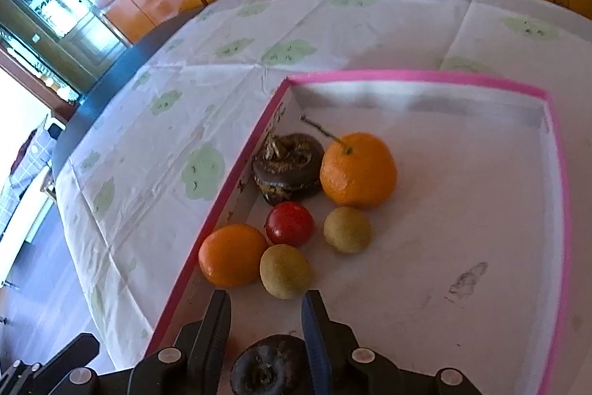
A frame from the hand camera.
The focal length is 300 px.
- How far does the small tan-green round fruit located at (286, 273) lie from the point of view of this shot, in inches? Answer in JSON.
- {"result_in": 5.6}
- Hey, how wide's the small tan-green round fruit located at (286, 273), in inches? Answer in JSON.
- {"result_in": 1.0}
